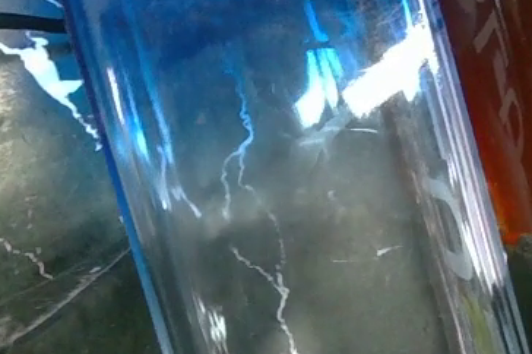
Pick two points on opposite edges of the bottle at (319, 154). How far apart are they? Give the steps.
True size ≈ 6.2 cm
Edge pixels: (122, 207), (464, 116)
Size in pixels = sqrt((464 - 122)^2 + (207 - 116)^2) = 354 px
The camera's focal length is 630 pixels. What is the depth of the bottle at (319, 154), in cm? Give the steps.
Distance = focal length * true size / size in pixels = 630 * 6.2 / 354 = 11.0 cm
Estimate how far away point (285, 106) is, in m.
0.108
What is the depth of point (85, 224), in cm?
15.4
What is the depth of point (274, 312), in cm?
10.9
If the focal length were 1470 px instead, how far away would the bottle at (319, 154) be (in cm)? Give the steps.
Distance = focal length * true size / size in pixels = 1470 * 6.2 / 354 = 25.7 cm
